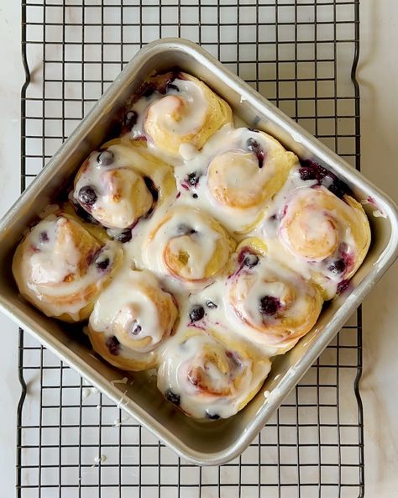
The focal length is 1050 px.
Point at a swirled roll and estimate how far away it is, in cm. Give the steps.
Position in the image: (210, 374)
Edges: (158, 371), (265, 377)
Span in the image = sqrt((265 - 158)^2 + (377 - 371)^2) = 107 px
Actual span ≈ 7.8 cm
Depth = focal length * actual span / span in the image = 1050 * 7.8 / 107 = 76.5 cm
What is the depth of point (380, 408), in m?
0.87
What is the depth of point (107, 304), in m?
0.77
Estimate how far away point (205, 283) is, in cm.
76.3
